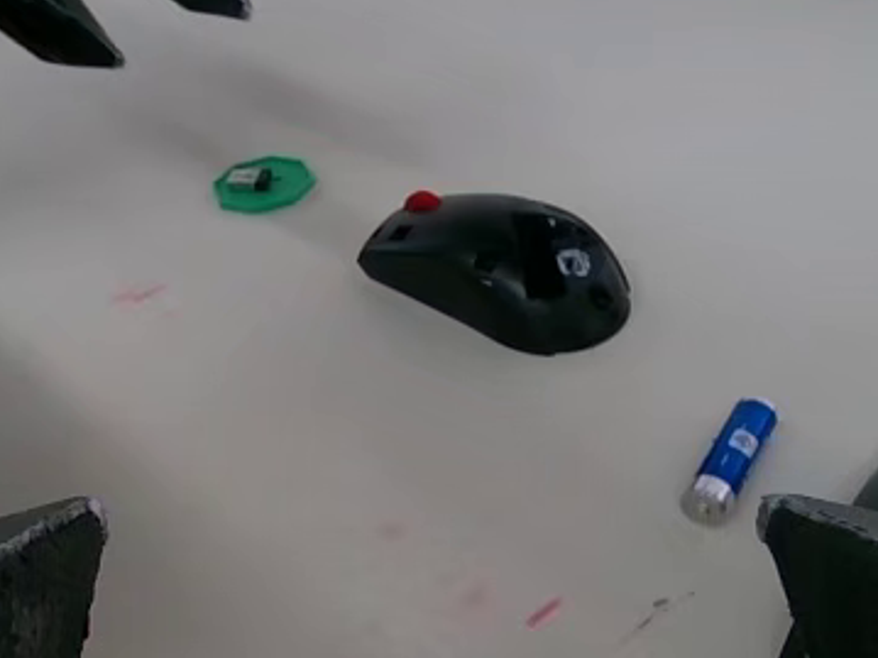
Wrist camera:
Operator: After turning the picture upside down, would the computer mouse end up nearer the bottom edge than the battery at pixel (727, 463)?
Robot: Yes.
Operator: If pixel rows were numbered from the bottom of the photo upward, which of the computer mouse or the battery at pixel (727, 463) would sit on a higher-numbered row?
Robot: The computer mouse.
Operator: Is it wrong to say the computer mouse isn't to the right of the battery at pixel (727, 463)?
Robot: No.
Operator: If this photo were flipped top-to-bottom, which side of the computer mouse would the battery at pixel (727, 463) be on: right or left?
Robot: Right.
